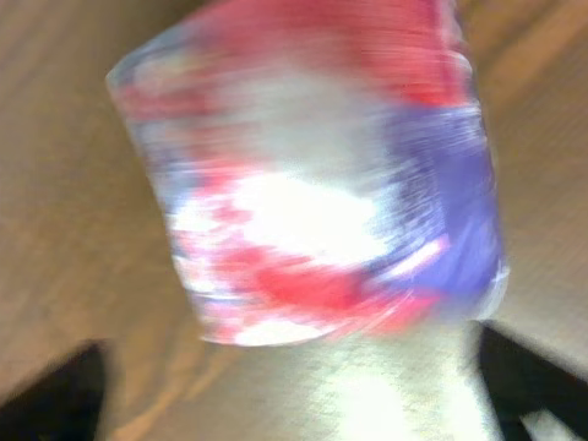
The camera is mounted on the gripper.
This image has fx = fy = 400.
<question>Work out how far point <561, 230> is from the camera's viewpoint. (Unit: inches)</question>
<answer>about 7.7 in</answer>
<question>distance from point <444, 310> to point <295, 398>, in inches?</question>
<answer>about 3.8 in</answer>
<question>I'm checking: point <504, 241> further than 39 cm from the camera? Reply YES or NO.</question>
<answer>NO</answer>
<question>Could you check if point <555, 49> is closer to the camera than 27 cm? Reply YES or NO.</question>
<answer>YES</answer>
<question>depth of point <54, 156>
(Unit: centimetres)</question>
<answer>about 22.7 cm</answer>
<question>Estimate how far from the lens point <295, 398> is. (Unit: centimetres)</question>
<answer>about 22.7 cm</answer>
